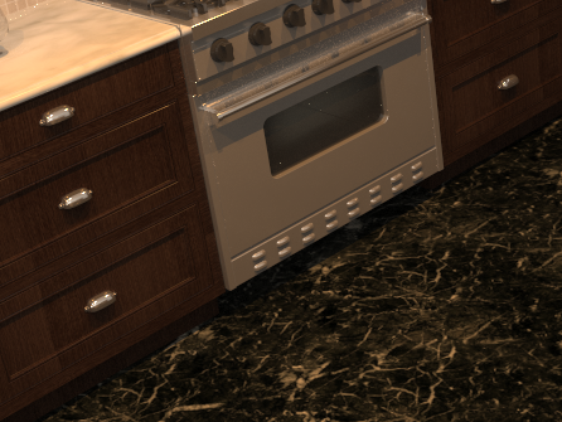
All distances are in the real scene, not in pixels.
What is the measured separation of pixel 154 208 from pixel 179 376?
0.47 metres

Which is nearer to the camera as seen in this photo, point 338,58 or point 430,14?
point 338,58

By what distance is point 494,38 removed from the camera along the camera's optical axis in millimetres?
3712

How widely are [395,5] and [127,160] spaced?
0.97 m

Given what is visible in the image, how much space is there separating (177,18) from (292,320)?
93cm

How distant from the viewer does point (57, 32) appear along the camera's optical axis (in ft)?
9.69

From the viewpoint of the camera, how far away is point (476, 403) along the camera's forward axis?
281 cm

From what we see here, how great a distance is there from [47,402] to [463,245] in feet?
4.36

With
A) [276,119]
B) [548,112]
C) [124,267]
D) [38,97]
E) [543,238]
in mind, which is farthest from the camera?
[548,112]

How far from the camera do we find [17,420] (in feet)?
9.65

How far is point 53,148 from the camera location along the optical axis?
2.71 meters

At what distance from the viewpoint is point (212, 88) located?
2.93 meters

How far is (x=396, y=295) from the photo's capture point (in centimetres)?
327

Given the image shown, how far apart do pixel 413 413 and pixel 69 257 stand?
94cm

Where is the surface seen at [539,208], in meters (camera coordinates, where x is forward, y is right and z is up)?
(3.59, 0.81, 0.01)

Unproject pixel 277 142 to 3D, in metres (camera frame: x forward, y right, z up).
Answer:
(3.20, -0.01, 0.20)

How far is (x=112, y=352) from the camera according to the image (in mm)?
3019

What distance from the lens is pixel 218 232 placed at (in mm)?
3124

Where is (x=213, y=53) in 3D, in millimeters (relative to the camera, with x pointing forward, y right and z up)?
(2876, -175, 410)

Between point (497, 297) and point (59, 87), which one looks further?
point (497, 297)

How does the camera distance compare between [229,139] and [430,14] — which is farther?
[430,14]

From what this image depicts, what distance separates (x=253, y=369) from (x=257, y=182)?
0.52 meters

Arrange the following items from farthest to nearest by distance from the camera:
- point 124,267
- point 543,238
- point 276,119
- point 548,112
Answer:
1. point 548,112
2. point 543,238
3. point 276,119
4. point 124,267
